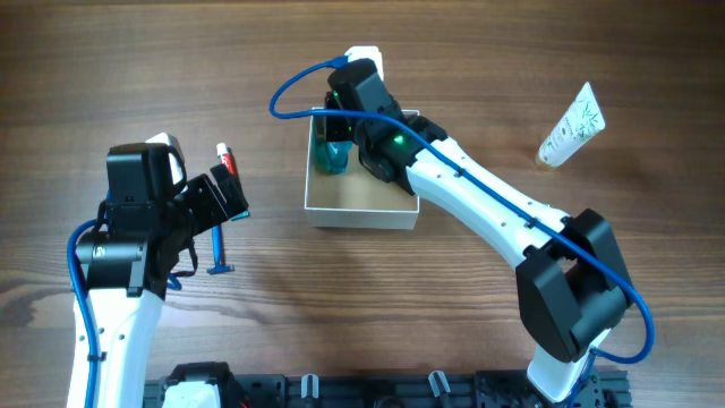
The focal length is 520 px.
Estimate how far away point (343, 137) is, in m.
0.750
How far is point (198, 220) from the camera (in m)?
0.626
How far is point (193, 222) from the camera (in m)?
0.608
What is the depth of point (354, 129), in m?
0.691
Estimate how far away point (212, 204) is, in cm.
63.9
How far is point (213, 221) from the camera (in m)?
0.644
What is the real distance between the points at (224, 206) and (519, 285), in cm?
37.2
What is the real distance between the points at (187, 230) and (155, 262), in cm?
11.7
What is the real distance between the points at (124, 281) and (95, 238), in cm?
5.5
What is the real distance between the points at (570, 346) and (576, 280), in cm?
6.3
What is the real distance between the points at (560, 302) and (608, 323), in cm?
7.0
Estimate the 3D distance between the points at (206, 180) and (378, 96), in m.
0.232
